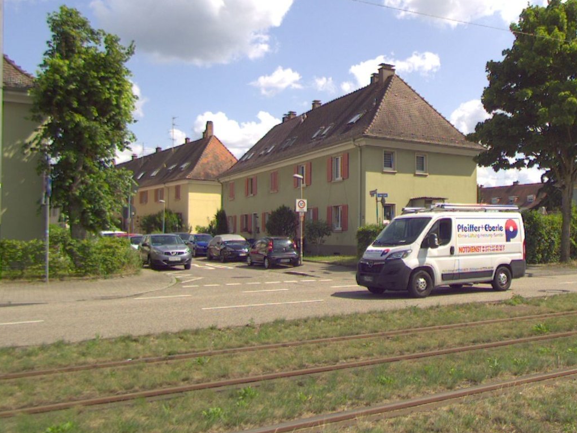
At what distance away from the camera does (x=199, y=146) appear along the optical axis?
61.4 metres

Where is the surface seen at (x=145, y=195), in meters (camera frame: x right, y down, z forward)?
(-16.28, -2.38, 67.14)

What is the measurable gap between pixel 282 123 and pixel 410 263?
34785 mm

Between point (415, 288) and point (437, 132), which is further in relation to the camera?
point (437, 132)

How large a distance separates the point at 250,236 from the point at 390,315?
33.7 metres

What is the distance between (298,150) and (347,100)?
486 cm

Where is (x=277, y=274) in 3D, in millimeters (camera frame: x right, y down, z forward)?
(-379, 2127, 21515)

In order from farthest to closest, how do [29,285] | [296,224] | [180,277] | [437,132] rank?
[296,224] > [437,132] > [180,277] > [29,285]

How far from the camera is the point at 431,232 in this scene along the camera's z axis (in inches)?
634

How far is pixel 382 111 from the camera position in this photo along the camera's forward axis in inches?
1234

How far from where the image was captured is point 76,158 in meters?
20.4

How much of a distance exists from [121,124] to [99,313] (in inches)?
439

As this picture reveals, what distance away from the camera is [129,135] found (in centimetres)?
2276

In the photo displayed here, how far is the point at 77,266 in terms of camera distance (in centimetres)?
1912

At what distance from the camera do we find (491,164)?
25510 mm

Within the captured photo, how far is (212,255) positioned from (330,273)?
1573 cm

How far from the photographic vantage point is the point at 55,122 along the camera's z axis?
20.5 meters

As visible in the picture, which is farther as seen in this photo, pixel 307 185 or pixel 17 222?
pixel 307 185

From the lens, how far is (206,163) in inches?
2354

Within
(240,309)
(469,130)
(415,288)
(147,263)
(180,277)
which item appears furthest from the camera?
(469,130)

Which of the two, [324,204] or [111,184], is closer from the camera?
[111,184]

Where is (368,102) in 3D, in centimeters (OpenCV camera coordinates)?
(485, -657, 3313)

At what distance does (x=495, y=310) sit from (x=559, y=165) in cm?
1810
